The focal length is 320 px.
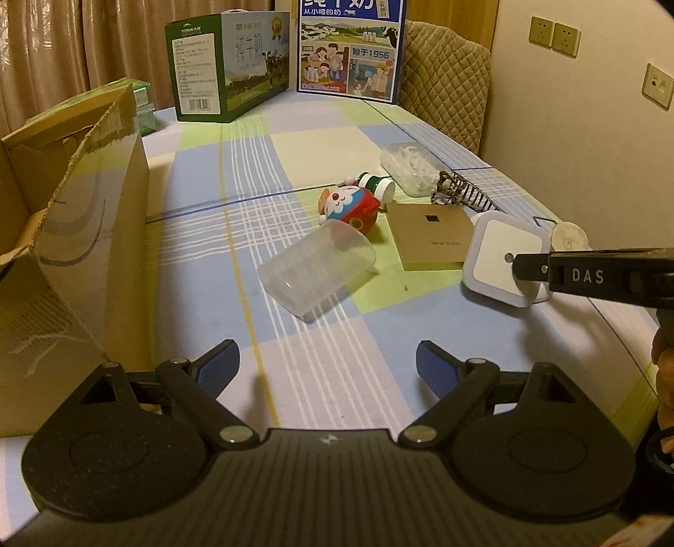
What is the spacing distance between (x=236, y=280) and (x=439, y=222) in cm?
19.5

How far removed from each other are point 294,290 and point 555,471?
7.78 inches

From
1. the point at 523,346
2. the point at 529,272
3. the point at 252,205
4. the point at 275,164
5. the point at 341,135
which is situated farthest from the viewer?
the point at 341,135

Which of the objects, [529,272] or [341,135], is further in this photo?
[341,135]

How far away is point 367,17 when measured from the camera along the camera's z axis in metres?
0.481

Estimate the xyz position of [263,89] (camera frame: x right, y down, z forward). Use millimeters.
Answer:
(-136, -364, 562)

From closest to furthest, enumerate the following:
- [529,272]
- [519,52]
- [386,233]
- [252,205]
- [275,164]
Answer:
[529,272]
[386,233]
[252,205]
[275,164]
[519,52]

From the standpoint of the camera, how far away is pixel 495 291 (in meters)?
0.210

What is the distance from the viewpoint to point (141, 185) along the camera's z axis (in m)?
0.294

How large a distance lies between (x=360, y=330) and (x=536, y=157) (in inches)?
34.97

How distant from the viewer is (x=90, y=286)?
11.3 cm

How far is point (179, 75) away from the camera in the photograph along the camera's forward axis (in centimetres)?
43.8

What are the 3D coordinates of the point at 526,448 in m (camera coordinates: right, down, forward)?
(0.041, 0.037, 0.047)

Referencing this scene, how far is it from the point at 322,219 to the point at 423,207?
105mm

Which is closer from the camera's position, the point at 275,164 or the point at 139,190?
the point at 139,190

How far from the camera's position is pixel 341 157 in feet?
1.315

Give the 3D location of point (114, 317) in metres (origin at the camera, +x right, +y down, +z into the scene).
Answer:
(-0.113, 0.026, 0.135)

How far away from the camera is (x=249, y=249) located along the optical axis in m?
0.265

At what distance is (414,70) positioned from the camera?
663mm

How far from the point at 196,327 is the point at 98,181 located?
0.119 meters

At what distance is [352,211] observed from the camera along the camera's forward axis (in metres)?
0.249

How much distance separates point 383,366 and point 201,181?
0.966ft
